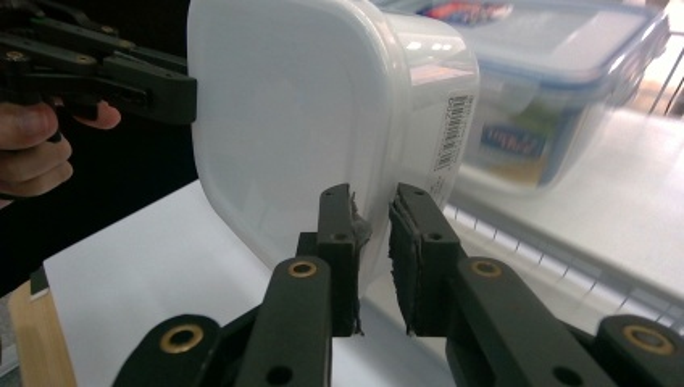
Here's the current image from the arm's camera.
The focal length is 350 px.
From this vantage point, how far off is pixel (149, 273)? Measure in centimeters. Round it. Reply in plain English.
The depth is 44 cm.
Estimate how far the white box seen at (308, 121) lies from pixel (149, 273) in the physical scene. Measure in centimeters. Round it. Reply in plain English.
~42 cm
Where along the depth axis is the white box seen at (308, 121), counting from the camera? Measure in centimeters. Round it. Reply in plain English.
Somewhere near 12 cm.
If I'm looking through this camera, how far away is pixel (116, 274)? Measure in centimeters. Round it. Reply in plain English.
It's 44 cm away.
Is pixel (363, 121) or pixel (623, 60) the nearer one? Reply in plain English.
It looks like pixel (363, 121) is nearer.
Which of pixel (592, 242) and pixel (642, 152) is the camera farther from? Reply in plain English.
pixel (642, 152)
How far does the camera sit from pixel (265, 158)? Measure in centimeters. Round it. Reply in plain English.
About 15 cm.
